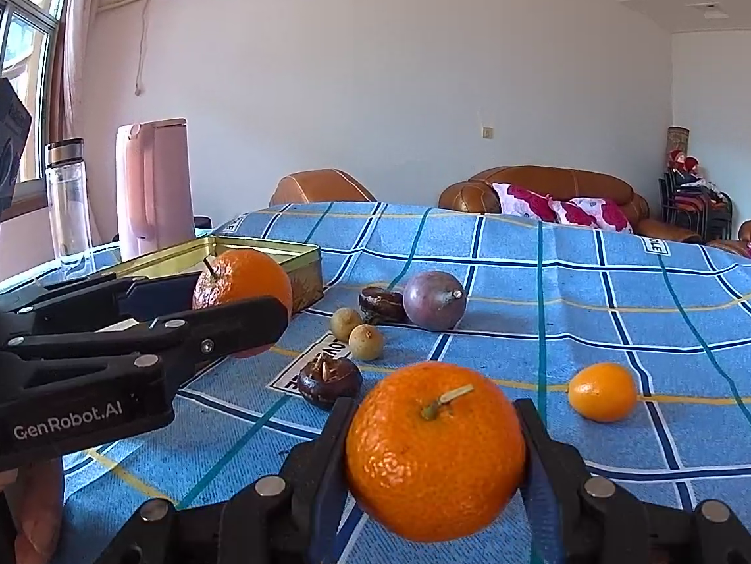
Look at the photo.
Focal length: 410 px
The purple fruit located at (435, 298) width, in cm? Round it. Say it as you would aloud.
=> Five centimetres
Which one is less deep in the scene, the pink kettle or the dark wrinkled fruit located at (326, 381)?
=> The dark wrinkled fruit
